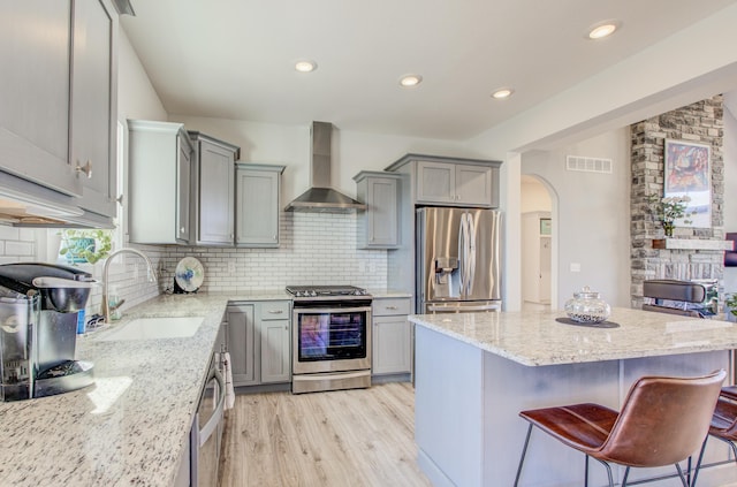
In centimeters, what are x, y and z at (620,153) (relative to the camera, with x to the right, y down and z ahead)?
(357, -127, 555)

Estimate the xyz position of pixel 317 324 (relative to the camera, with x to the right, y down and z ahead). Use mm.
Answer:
(-487, 766, 3727)

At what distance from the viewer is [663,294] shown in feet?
14.5

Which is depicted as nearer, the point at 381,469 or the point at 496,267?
the point at 381,469

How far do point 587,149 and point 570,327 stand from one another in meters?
4.16

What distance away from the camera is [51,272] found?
117 cm

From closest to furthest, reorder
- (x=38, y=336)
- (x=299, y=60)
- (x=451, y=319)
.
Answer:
(x=38, y=336) → (x=451, y=319) → (x=299, y=60)

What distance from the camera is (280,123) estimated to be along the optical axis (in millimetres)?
4309

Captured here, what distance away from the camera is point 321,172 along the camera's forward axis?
4.30 metres

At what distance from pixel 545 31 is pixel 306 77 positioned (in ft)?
5.73

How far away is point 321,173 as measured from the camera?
14.1ft

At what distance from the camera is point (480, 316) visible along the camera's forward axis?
251cm

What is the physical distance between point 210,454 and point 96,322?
1.02 m

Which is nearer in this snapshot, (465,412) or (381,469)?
(465,412)

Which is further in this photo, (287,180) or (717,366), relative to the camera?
(287,180)

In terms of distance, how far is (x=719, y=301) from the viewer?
5.62m

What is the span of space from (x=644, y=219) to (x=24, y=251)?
252 inches

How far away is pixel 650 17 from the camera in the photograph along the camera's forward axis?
2305 millimetres

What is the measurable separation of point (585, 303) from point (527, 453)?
2.91 ft

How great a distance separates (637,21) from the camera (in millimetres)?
2342

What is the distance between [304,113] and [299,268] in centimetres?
166

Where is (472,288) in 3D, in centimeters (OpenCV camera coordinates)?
(106, 46, 400)

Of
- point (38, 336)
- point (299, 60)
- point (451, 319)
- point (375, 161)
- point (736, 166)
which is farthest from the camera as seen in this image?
point (736, 166)
